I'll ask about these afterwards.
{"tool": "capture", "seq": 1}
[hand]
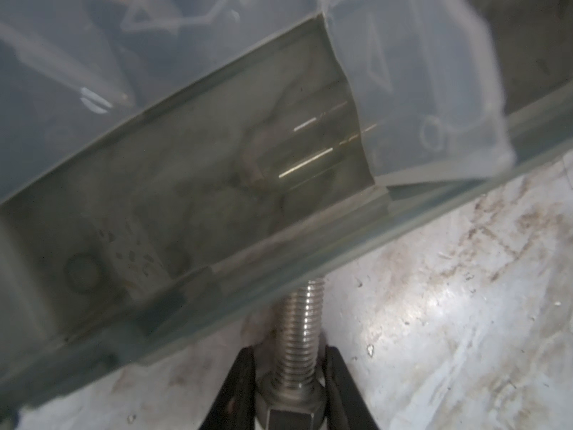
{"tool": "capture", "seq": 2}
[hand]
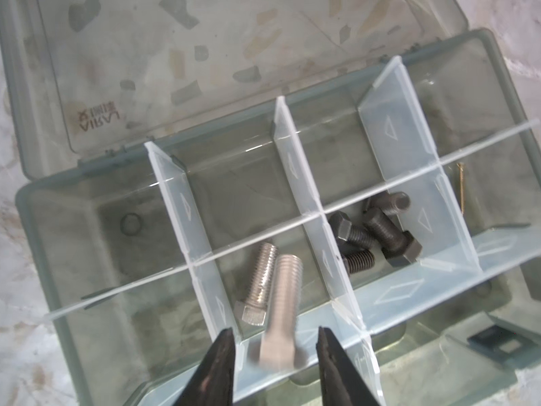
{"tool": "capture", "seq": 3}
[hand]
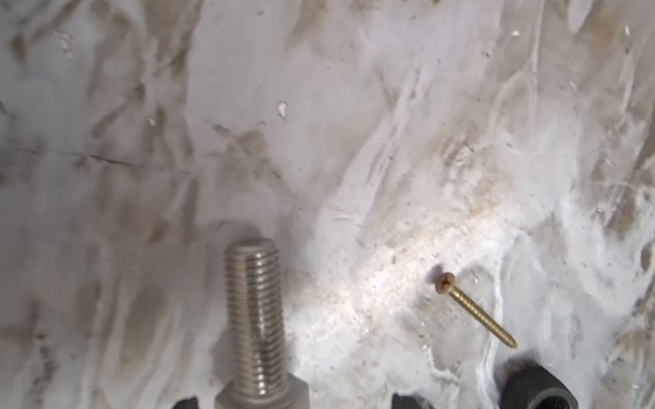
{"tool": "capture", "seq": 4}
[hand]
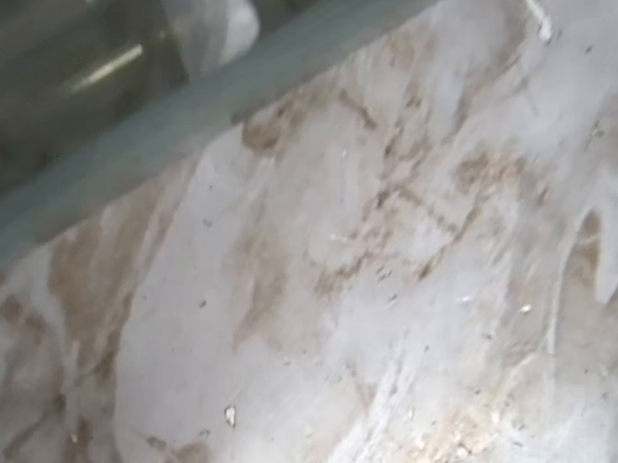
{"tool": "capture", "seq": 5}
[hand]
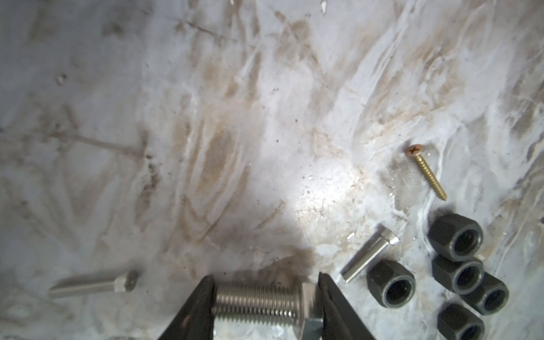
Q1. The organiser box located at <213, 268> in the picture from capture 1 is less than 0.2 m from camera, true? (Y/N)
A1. Y

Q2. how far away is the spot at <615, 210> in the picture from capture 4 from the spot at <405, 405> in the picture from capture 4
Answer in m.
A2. 0.068

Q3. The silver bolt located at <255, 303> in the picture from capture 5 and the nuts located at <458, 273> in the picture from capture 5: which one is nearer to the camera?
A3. silver bolt

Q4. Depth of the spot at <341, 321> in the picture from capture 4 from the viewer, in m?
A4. 0.135

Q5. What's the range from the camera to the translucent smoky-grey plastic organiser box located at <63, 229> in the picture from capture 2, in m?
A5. 0.142

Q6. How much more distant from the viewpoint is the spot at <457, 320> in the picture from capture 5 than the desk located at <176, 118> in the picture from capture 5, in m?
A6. 0.042

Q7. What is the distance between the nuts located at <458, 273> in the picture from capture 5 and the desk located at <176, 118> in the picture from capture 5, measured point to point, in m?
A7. 0.162

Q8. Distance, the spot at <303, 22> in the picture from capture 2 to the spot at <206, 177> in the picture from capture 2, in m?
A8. 0.143

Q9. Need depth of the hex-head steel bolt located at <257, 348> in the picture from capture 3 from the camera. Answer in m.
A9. 0.121

